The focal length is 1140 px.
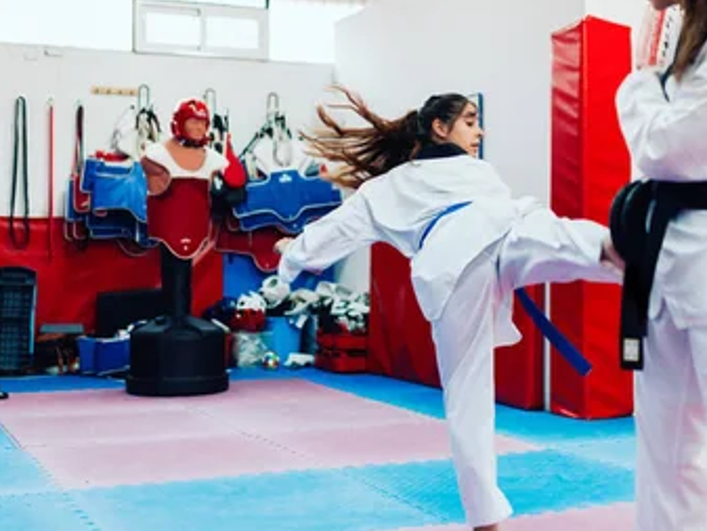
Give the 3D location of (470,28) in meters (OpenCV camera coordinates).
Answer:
(0.77, -1.55, 7.40)

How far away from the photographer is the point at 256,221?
9.13 m

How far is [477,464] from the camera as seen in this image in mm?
3387

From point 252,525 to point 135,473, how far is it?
3.62ft

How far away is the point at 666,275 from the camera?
2298 millimetres

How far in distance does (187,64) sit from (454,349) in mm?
6602

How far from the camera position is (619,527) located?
3.81 m

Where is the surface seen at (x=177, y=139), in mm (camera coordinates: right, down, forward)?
(-1124, -805, 7308)

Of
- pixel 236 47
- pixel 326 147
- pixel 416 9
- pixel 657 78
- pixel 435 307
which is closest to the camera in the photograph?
pixel 657 78

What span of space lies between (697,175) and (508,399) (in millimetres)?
4827

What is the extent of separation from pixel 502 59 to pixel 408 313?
203cm

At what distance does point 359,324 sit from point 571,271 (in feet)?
19.7

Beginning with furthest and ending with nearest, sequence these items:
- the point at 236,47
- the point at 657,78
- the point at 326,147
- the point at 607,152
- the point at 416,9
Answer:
1. the point at 236,47
2. the point at 416,9
3. the point at 607,152
4. the point at 326,147
5. the point at 657,78

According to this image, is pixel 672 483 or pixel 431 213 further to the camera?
pixel 431 213

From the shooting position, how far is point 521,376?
6765mm

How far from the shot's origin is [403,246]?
3.76 metres

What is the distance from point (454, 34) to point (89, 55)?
3.21 m

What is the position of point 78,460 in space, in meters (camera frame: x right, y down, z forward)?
(-1.22, 0.87, 5.16)

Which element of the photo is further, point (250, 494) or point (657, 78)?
point (250, 494)

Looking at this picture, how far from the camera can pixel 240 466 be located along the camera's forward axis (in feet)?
16.4

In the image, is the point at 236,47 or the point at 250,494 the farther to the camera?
the point at 236,47

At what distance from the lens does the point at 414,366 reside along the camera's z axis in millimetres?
8060

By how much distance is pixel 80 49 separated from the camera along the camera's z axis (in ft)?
30.1
